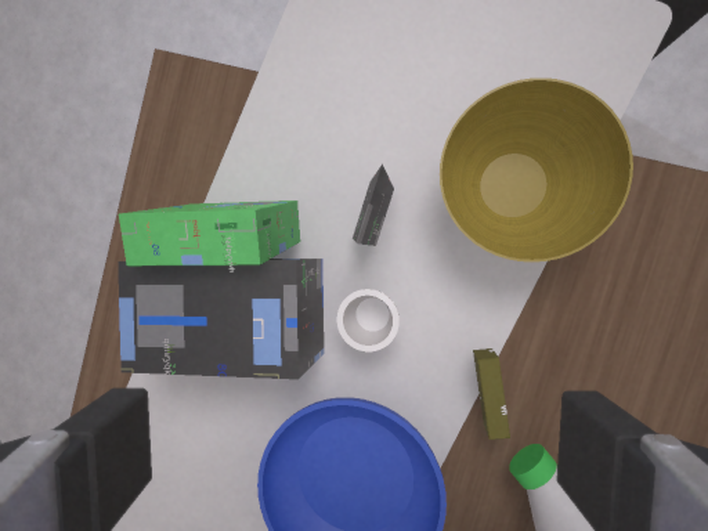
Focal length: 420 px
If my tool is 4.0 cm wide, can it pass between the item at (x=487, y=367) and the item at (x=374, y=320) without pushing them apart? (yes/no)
yes

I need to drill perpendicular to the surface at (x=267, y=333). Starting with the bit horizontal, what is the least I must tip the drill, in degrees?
90 deg

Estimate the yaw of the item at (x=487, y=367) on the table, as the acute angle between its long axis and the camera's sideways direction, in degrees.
82 deg

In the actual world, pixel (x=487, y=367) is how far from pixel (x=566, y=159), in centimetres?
16.0 cm

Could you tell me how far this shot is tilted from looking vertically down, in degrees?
10 deg

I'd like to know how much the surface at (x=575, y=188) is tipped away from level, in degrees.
54 deg

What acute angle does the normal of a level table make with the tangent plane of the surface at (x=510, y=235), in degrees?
36 deg

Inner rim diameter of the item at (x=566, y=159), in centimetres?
11.2 cm

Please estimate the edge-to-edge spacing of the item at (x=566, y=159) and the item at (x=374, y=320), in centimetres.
7.0 cm

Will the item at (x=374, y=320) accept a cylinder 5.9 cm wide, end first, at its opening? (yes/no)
no

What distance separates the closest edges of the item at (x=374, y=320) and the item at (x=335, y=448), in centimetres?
4.0 cm

